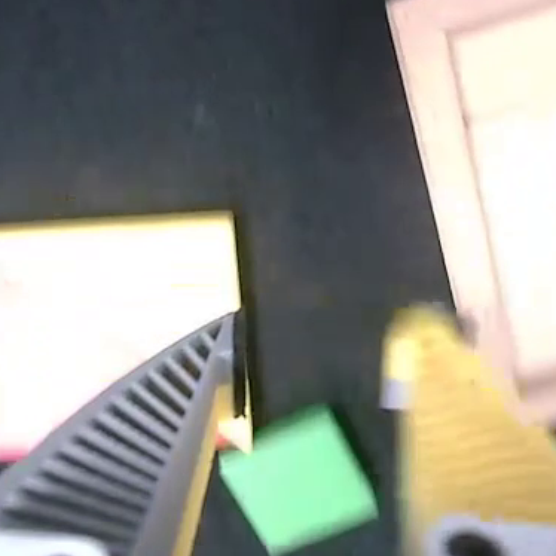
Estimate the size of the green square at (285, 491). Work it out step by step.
Actual span ≈ 3.6 cm
Edges: (245, 513), (352, 456)
Span in pixels = √((352 - 245)² + (513 - 456)²) = 121 px
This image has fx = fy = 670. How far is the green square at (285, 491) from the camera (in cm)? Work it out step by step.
Distance from the camera = focal length · actual span / span in pixels = 670 · 3.6 / 121 = 19.9 cm
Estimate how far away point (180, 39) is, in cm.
15.4
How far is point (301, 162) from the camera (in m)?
0.163
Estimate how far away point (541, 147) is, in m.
0.160
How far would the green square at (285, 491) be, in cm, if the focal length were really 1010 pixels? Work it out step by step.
Distance from the camera = focal length · actual span / span in pixels = 1010 · 3.6 / 121 = 30.0 cm
